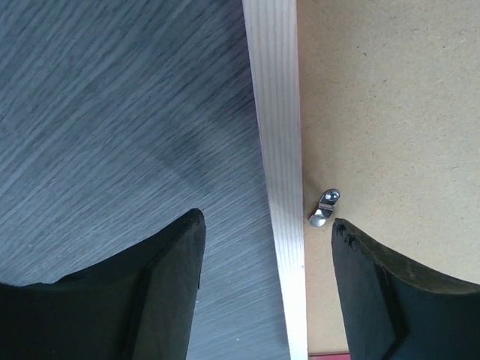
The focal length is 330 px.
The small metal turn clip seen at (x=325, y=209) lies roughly 2.8 centimeters from the fingertips.
